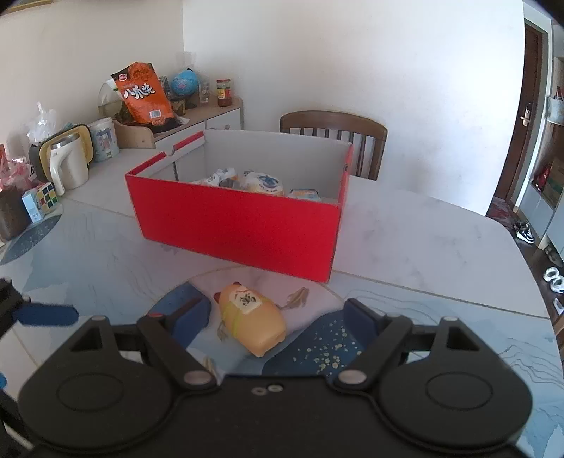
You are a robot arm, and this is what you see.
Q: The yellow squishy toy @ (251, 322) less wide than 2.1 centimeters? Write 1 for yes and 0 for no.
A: 0
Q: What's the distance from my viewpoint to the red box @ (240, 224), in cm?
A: ~28.2 centimeters
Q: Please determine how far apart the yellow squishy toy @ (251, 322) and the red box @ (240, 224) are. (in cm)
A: ~11.2 centimeters
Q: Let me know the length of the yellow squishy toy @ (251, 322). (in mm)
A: ~74 millimeters
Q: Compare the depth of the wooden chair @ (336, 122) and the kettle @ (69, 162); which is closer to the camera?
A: the kettle
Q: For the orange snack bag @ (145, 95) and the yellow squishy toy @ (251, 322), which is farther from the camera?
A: the orange snack bag
